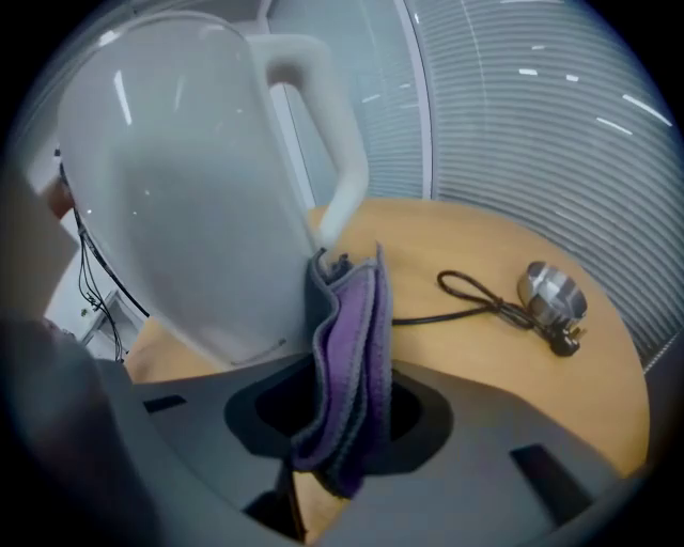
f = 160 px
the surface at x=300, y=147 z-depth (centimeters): 108
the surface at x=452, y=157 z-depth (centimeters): 36
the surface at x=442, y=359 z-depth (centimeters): 12
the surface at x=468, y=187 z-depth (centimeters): 37
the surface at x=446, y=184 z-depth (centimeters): 42
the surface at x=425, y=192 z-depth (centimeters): 49
